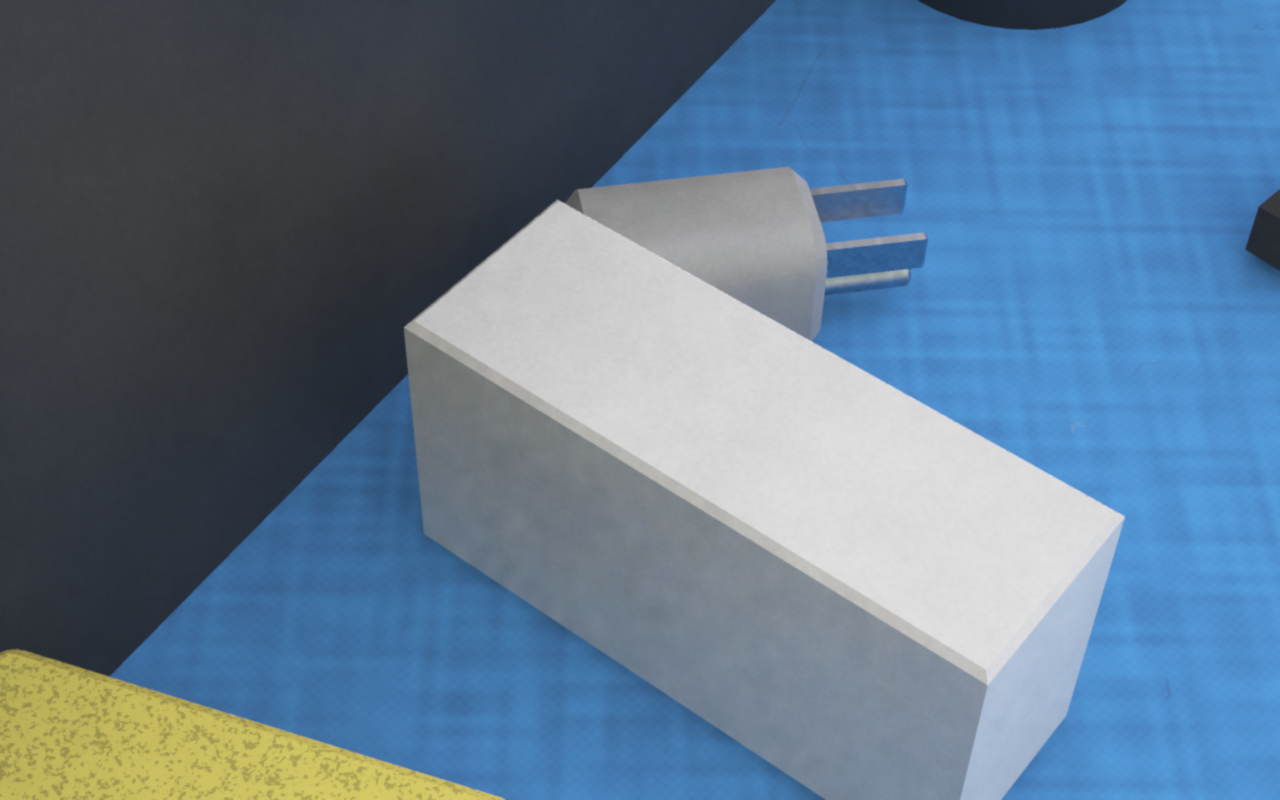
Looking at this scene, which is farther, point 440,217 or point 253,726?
point 440,217

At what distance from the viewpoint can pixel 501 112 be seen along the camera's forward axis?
13.11 inches

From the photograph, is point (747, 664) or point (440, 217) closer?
point (747, 664)

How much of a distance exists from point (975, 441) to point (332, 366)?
0.334 feet

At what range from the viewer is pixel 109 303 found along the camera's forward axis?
266 millimetres

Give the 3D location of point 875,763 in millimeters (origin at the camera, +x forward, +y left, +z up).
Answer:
(277, -31, -47)

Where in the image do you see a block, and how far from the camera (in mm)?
(752, 519), 264 mm

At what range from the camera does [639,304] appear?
0.948 feet

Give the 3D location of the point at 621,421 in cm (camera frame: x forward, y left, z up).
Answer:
(27.5, 0.2, -0.3)

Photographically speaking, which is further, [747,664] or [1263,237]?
[1263,237]

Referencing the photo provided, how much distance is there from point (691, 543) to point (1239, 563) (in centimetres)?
9.6

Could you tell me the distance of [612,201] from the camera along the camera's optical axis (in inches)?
13.09

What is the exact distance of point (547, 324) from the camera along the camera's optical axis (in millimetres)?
286

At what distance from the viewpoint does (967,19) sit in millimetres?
406

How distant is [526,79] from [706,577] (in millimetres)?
98

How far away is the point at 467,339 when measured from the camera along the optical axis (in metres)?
0.284

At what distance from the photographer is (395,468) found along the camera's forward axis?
1.084 feet
